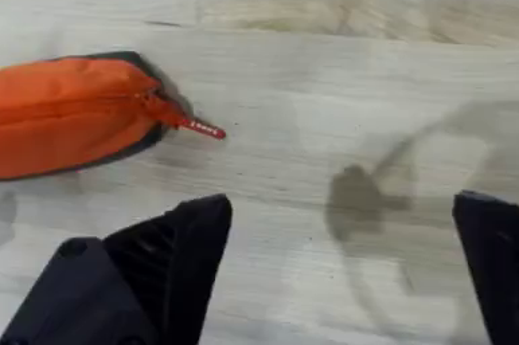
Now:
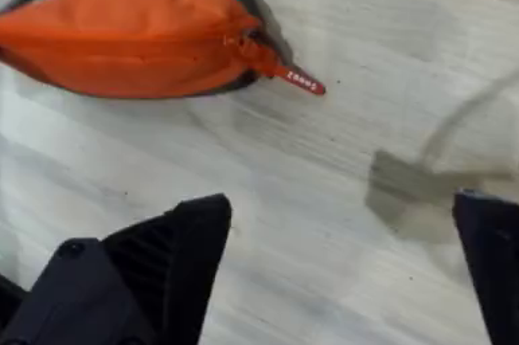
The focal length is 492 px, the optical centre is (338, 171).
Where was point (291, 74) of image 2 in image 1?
[193, 123]
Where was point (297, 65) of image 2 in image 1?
[197, 116]
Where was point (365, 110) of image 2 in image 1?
[263, 142]
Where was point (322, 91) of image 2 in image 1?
[222, 135]
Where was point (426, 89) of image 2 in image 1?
[309, 114]
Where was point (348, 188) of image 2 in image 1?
[265, 213]
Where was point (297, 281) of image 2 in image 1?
[231, 311]
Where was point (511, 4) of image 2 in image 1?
[358, 38]
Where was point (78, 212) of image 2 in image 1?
out of view
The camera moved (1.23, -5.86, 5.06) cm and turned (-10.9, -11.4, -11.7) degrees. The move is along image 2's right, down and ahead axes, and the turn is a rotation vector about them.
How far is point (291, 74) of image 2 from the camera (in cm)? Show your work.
In image 1: (193, 123)
Lens distortion: small
Without the rotation = (193, 123) rotated by (10.9, 11.4, 11.7) degrees = (313, 10)
Disparity in y = 10 - 74 = -64 px
Pixels from centre = 10 - 171 = -161 px
Depth = (focal length * move down - pixels from centre * move ahead) / disparity = (492 * (-5.86) - (-161) * 5.06) / (-64) = (-2883.12 - (-814.66)) / (-64) = -2068.46 / (-64) = 32.3 cm
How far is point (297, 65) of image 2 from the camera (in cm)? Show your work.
In image 1: (197, 116)
Lens distortion: small
Without the rotation = (197, 116) rotated by (10.9, 11.4, 11.7) degrees = (318, 4)
Disparity in y = 4 - 65 = -61 px
Pixels from centre = 4 - 171 = -167 px
Depth = (focal length * move down - pixels from centre * move ahead) / disparity = (492 * (-5.86) - (-167) * 5.06) / (-61) = (-2883.12 - (-845.02)) / (-61) = -2038.1 / (-61) = 33.4 cm
